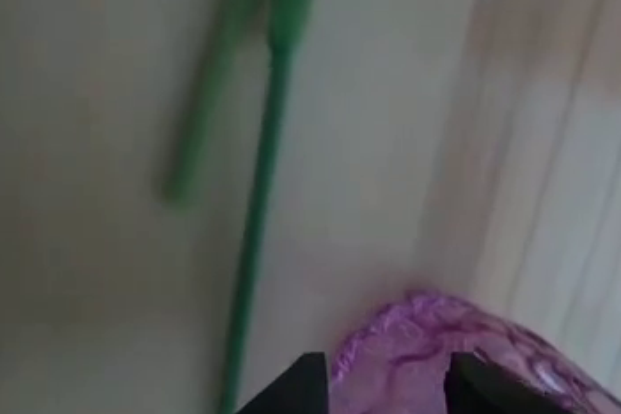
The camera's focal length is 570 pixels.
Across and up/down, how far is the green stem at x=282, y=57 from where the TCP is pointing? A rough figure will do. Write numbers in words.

One inch left, two inches up

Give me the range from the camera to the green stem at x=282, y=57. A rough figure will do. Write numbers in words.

Four inches

